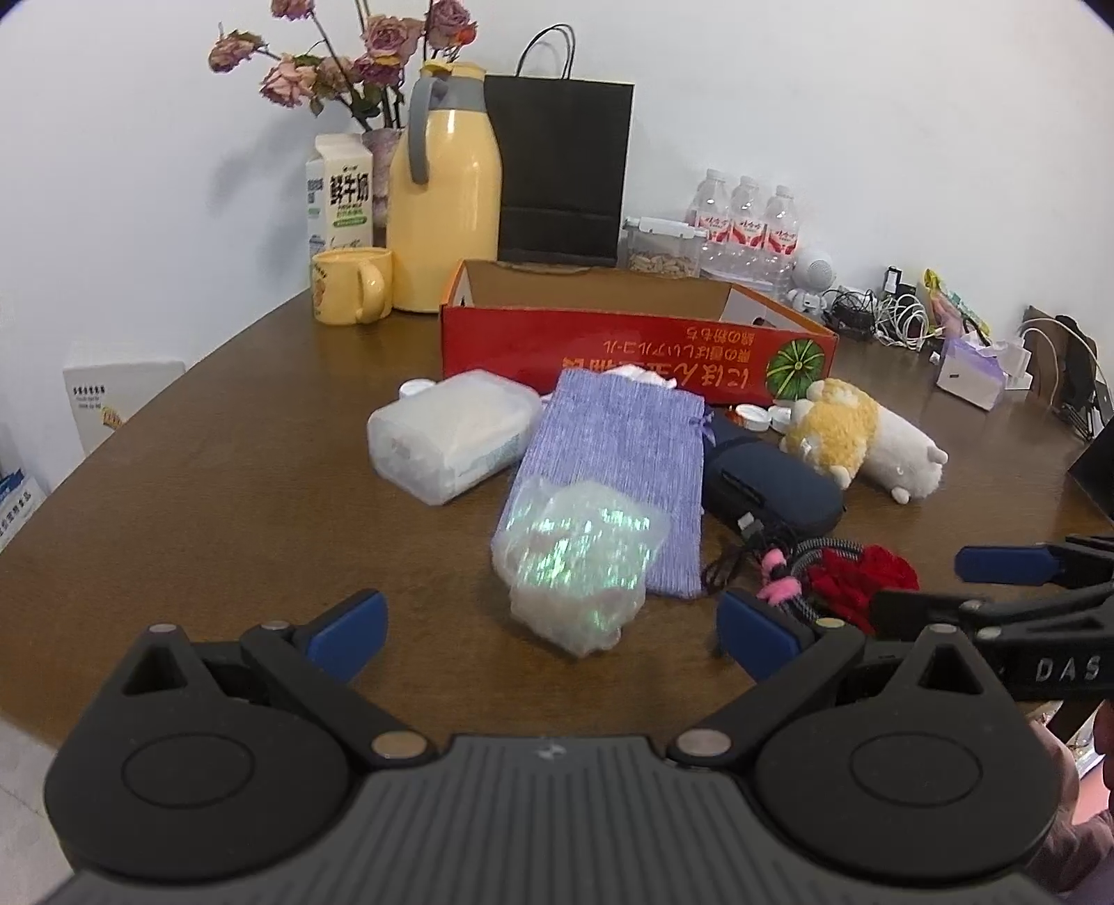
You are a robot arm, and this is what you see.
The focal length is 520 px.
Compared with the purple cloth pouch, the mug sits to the left in the photo.
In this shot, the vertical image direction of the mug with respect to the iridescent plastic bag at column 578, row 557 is up.
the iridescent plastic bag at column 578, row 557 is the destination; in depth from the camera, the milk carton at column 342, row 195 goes closer
